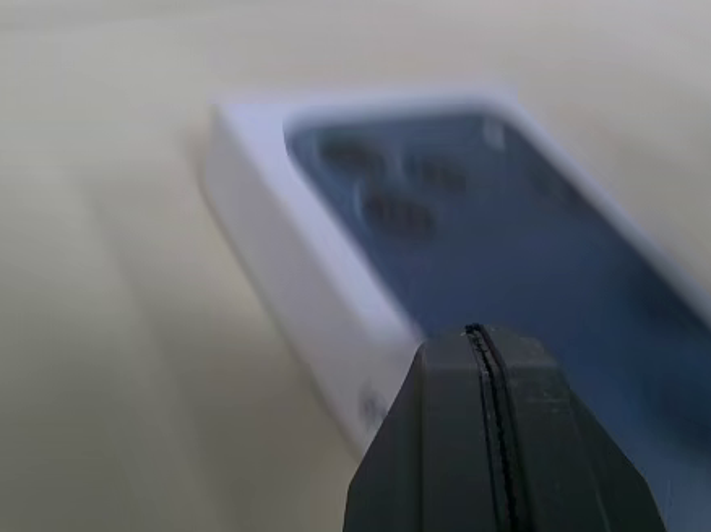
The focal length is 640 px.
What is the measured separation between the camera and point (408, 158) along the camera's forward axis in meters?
0.151

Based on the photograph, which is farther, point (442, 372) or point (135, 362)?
point (135, 362)

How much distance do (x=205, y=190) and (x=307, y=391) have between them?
2.20 inches

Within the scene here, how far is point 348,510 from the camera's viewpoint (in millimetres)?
64

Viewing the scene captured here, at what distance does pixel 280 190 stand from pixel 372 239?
0.022m

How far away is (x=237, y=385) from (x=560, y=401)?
0.069 metres

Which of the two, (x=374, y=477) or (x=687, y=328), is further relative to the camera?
(x=687, y=328)

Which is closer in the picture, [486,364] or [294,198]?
[486,364]

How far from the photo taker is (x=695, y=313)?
0.137m

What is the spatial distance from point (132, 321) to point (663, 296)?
11.1cm

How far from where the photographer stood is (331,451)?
0.116 metres

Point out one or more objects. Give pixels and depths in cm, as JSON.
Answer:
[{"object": "white box", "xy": [283, 245], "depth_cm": 13.1}]

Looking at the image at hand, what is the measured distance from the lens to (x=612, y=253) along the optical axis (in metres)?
0.142

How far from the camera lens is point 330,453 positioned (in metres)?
0.116

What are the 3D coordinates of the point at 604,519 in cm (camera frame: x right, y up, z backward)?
(2.4, -2.4, -5.8)

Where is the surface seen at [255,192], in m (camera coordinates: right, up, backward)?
(-0.021, 0.015, -0.137)

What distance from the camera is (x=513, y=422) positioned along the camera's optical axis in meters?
0.067

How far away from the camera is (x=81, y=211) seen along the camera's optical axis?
140 mm
